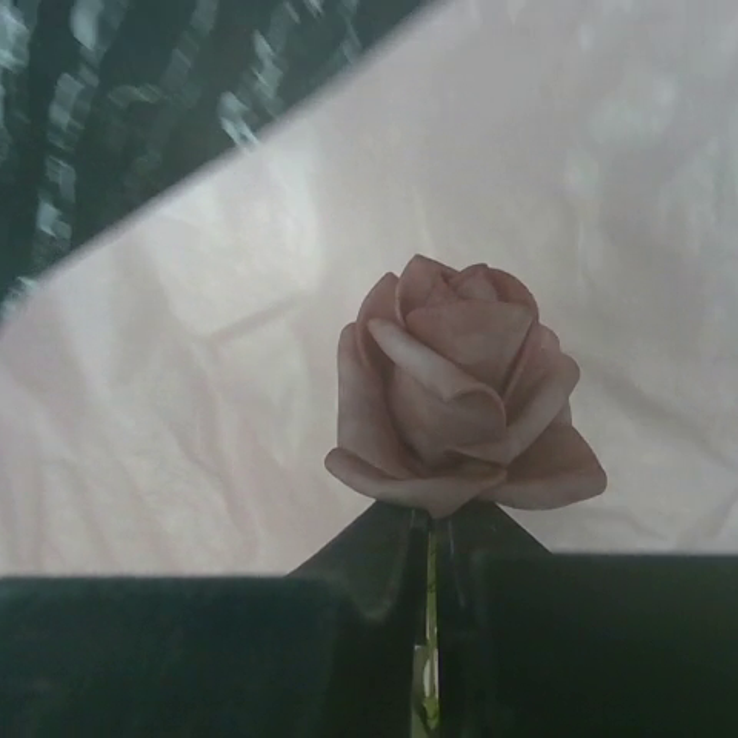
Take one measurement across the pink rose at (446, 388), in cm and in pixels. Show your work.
Actual span ≈ 4.0 cm
Edges: (338, 377), (567, 401)
Apparent span = sqrt((567 - 338)^2 + (401 - 377)^2) = 230 px
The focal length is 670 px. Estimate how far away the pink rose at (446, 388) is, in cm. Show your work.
Depth = focal length * actual span / apparent span = 670 * 4.0 / 230 = 11.7 cm
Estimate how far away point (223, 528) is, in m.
0.312
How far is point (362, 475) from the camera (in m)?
0.109
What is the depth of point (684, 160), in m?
0.223
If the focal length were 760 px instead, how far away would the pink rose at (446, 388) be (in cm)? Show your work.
Depth = focal length * actual span / apparent span = 760 * 4.0 / 230 = 13.2 cm
